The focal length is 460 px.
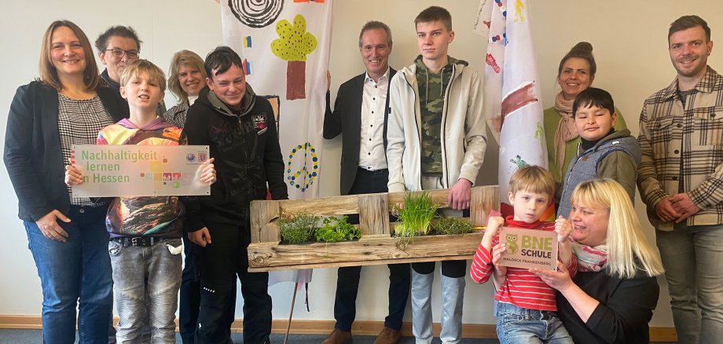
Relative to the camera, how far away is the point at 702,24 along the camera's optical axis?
237 cm

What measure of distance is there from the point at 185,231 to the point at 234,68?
3.38 feet

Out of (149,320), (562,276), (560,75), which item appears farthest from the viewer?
(560,75)

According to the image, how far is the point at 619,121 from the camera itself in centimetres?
245

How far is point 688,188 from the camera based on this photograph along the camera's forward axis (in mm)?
2418

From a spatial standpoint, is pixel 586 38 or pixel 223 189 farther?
pixel 586 38

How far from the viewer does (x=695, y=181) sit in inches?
94.4

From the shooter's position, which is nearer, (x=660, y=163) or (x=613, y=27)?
(x=660, y=163)

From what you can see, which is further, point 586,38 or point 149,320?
point 586,38

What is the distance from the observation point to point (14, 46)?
3213 mm

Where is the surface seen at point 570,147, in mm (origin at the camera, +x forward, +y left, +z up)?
(2588, -1185, 140)

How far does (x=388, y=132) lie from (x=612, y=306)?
1.37 metres

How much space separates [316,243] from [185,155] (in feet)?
2.34

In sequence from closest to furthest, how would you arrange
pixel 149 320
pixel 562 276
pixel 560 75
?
1. pixel 562 276
2. pixel 149 320
3. pixel 560 75

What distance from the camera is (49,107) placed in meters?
2.16

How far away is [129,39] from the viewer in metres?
2.81

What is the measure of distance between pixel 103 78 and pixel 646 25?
132 inches

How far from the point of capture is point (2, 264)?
336 centimetres

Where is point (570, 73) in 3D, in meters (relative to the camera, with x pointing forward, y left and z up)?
(2.64, -1.21, 0.57)

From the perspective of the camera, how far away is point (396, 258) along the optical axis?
6.89ft

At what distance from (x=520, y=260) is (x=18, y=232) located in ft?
11.5

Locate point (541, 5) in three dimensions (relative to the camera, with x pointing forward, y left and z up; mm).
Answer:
(3045, -1200, 1111)

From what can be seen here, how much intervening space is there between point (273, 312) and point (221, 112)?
1.67 meters
